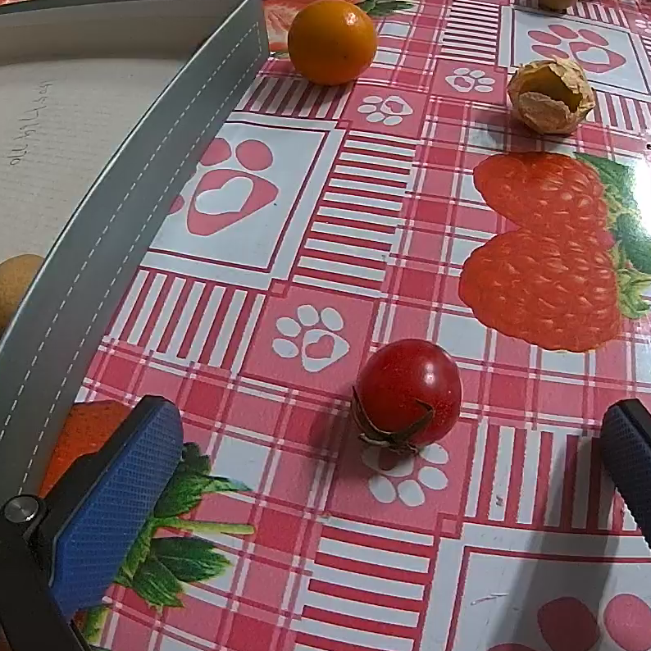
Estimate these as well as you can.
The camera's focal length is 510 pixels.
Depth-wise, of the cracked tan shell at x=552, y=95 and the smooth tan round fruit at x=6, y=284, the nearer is the smooth tan round fruit.
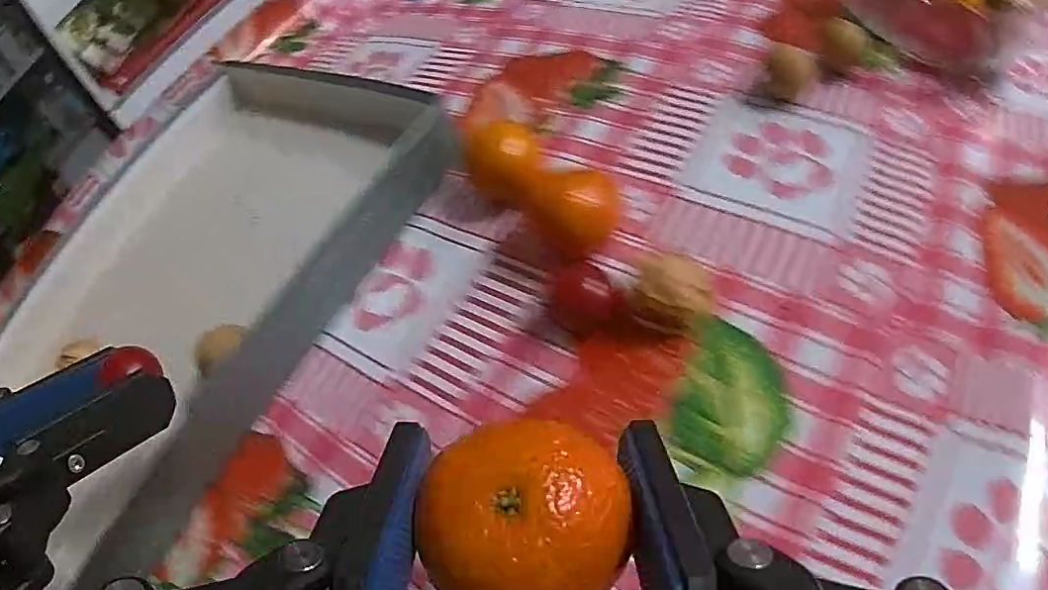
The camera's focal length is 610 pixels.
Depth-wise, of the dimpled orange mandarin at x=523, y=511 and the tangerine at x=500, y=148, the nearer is the dimpled orange mandarin.
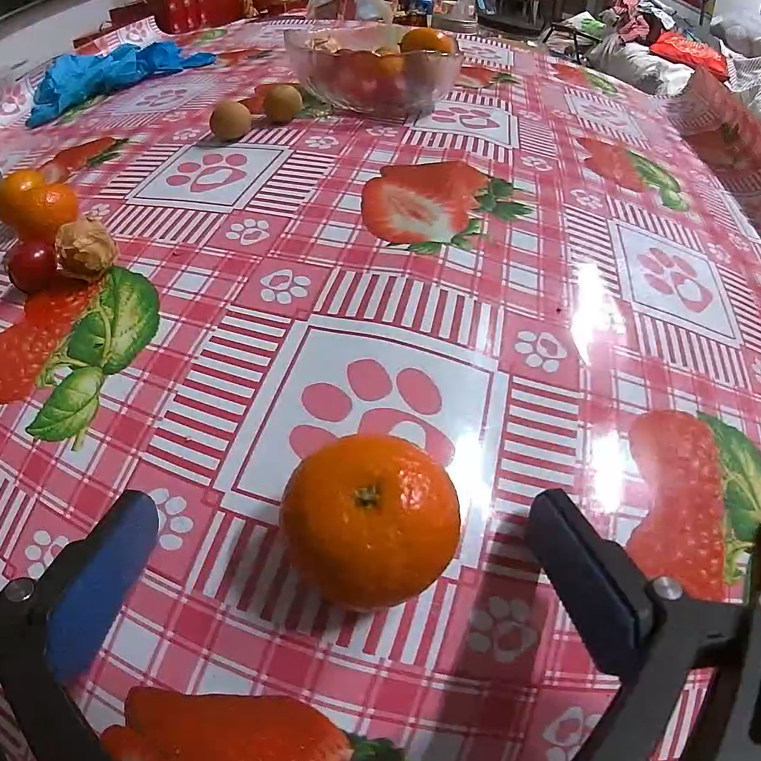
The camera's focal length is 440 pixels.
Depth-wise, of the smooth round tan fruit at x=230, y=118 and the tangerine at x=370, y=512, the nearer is the tangerine.
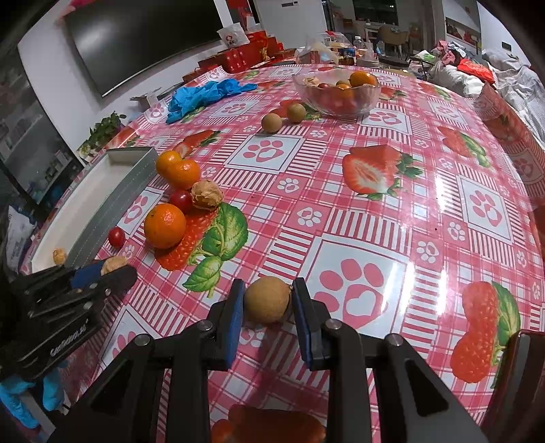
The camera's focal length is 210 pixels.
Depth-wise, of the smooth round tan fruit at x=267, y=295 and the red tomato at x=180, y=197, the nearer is the smooth round tan fruit.
